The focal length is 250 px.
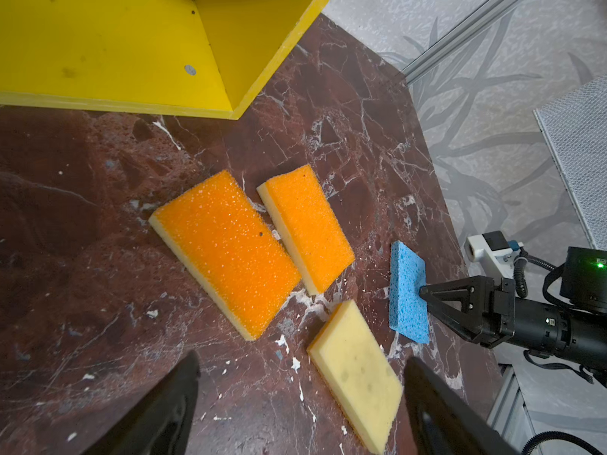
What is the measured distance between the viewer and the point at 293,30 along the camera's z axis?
0.594 ft

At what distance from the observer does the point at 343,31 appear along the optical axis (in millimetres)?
496

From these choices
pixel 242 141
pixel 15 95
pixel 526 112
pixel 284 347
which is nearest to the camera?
pixel 15 95

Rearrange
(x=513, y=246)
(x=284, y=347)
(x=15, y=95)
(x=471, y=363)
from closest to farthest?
(x=15, y=95), (x=284, y=347), (x=513, y=246), (x=471, y=363)

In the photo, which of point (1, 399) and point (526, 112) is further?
point (526, 112)

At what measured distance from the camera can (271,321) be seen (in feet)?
0.75

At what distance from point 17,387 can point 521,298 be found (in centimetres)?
48.1

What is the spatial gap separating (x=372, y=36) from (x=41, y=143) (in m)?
0.65

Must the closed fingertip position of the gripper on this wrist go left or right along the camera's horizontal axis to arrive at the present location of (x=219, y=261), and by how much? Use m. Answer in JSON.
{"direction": "left", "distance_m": 0.061}

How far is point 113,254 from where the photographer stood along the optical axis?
0.542ft

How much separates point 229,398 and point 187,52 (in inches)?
10.78

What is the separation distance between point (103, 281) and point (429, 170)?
0.62 m

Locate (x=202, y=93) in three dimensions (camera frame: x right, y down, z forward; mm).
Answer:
(-91, -113, 228)

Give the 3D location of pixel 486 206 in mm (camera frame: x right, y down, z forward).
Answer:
(437, -47, 613)

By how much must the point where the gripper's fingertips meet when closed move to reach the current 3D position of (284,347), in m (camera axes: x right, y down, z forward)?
(-0.015, 0.050, 0.135)

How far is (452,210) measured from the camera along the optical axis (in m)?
0.67

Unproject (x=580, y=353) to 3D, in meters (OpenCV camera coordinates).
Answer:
(0.308, 0.132, 0.288)

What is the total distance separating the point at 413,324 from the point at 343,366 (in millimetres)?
159

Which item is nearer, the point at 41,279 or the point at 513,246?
the point at 41,279

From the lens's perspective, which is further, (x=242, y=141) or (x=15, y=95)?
(x=242, y=141)

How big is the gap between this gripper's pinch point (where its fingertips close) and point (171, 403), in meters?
0.04

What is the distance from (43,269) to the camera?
14.3 cm

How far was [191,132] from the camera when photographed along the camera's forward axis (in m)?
0.23

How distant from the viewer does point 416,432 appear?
0.279ft

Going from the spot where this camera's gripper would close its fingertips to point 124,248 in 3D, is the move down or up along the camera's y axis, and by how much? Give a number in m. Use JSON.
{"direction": "up", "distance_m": 0.037}

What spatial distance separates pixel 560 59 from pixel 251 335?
748 millimetres

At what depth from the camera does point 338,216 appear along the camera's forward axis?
330 millimetres
